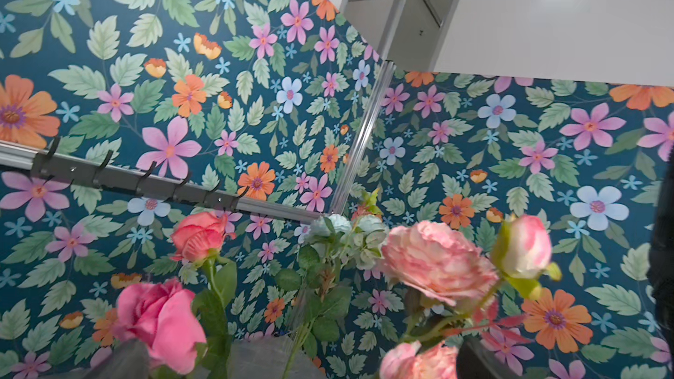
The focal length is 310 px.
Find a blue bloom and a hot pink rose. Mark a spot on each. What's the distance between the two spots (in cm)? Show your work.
Blue bloom: at (2, 20), depth: about 45.3 cm
Hot pink rose: at (158, 320), depth: about 19.3 cm
Gap in the image plane: about 45.9 cm
Depth gap = 45.3 - 19.3 = 26.0 cm
Distance = sqrt(gap in the image plane^2 + depth gap^2) = sqrt(45.9^2 + 26.0^2) = 52.8 cm
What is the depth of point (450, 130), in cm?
92.3
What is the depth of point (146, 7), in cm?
56.5
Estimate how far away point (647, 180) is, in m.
0.633
